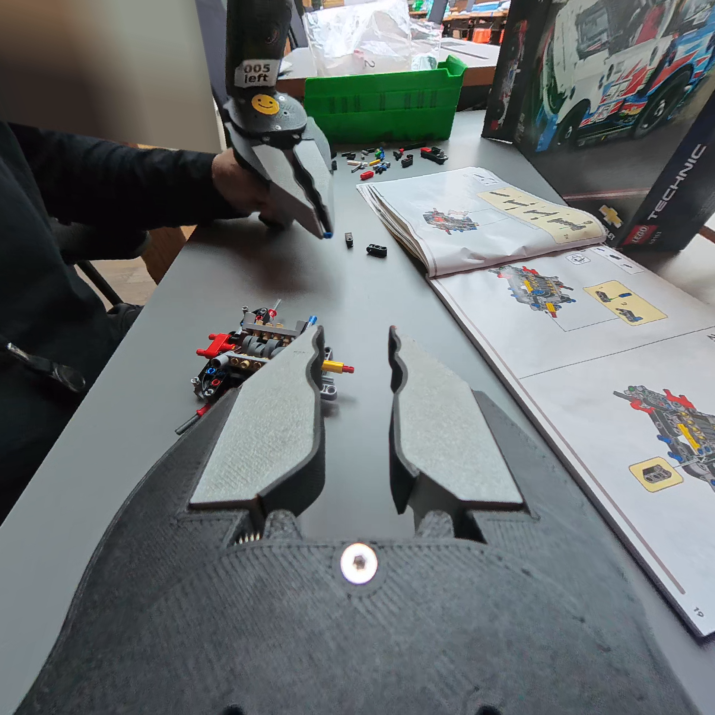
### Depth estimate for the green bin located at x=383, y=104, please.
55.4 centimetres.

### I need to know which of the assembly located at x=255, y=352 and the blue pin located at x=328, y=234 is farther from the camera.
The blue pin.

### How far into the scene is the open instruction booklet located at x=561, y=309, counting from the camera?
24.9 centimetres.

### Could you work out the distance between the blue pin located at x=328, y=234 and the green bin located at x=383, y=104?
45.7 centimetres.

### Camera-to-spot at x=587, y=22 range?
35.3 centimetres.

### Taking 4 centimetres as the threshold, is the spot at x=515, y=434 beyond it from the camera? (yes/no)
Yes.

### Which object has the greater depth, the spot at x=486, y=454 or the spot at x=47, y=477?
The spot at x=47, y=477.

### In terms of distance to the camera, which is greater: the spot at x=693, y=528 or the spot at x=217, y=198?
The spot at x=217, y=198.

